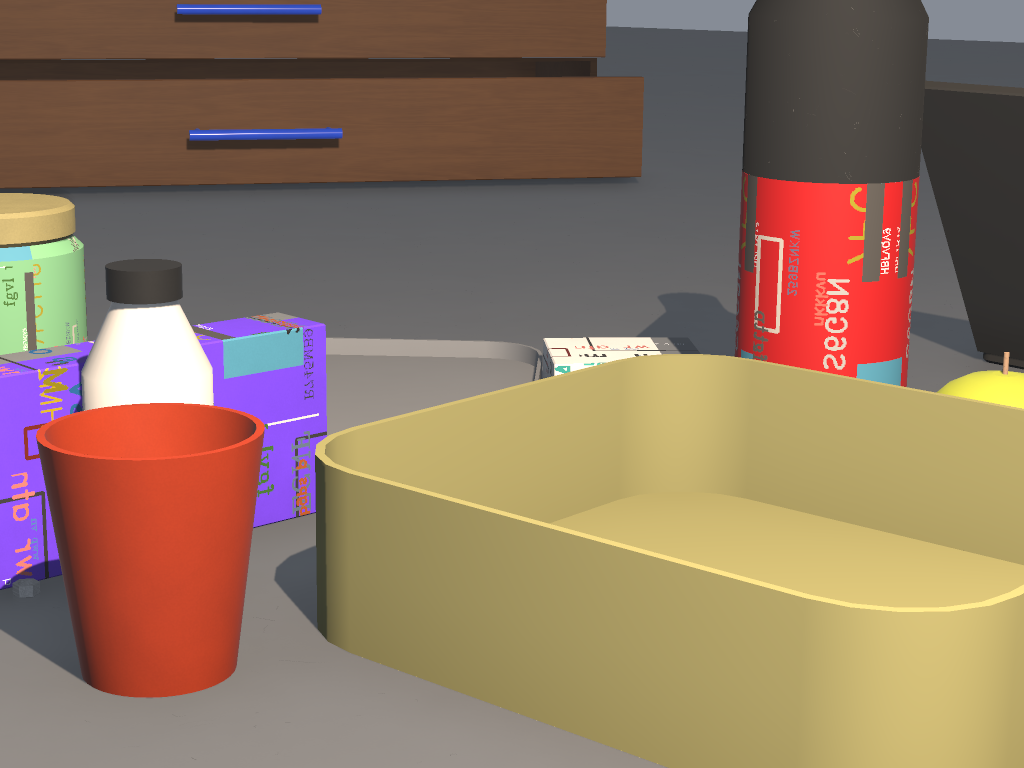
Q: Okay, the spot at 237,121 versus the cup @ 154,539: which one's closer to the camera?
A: The cup @ 154,539
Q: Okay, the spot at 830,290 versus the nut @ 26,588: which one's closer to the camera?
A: The nut @ 26,588
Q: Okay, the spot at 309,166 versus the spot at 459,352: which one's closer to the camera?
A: The spot at 459,352
